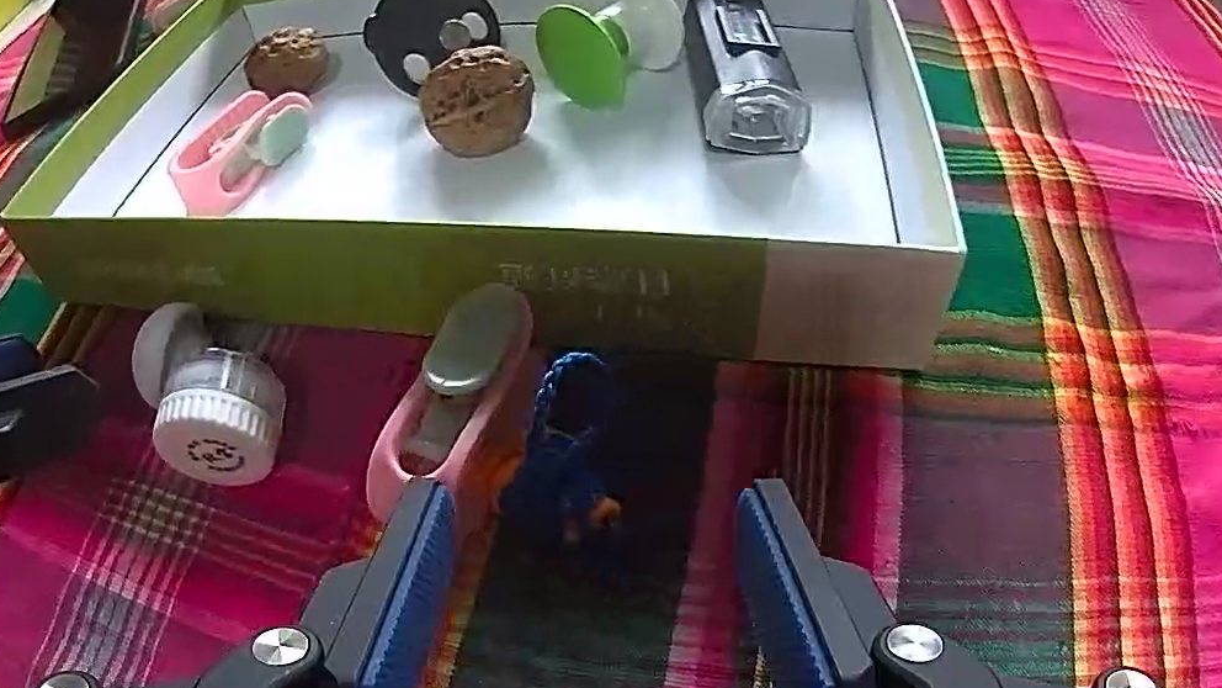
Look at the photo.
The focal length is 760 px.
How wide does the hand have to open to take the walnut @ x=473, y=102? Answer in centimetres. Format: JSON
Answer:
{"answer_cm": 3.1}
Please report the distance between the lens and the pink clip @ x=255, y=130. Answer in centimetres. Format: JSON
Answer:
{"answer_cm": 20.9}
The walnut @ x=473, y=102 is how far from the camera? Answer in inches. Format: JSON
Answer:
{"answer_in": 7.6}
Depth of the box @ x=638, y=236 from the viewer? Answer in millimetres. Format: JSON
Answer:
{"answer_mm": 133}
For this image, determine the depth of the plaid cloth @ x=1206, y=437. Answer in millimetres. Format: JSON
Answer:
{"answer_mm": 127}
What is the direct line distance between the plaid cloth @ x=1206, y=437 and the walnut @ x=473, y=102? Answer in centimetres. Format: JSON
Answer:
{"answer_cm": 20.1}
